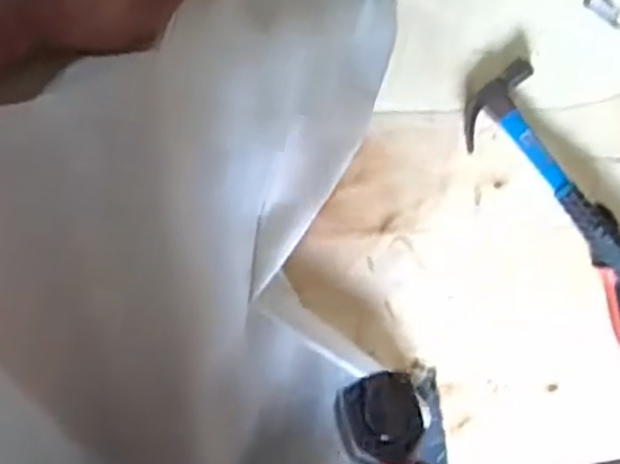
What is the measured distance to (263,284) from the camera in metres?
0.698

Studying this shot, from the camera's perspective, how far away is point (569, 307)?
30.11 inches

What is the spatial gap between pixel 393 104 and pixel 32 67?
0.473m

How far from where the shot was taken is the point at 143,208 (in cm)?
45.7

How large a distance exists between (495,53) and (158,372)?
45.0 cm

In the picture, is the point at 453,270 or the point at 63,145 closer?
the point at 63,145

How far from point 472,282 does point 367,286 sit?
0.108 metres

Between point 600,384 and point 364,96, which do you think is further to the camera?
point 600,384

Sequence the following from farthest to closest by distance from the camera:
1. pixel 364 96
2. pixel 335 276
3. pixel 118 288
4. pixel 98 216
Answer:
pixel 335 276
pixel 364 96
pixel 118 288
pixel 98 216

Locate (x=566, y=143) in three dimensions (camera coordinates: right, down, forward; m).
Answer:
(0.257, -0.089, 0.743)

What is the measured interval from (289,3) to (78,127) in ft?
0.497

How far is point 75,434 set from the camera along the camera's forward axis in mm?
517

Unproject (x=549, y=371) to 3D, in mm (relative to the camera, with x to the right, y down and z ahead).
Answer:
(243, 139, 773)

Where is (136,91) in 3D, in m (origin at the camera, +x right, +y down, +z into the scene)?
(-0.088, -0.072, 0.392)

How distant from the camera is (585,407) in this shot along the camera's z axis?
77.1cm

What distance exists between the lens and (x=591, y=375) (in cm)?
77.1

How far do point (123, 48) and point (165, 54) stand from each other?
0.029m

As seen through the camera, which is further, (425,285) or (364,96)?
(425,285)

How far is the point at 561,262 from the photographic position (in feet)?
2.484

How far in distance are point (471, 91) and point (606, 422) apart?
0.361 meters

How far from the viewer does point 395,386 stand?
473 millimetres

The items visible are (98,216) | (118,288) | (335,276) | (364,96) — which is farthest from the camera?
(335,276)

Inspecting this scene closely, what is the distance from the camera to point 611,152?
0.766 m
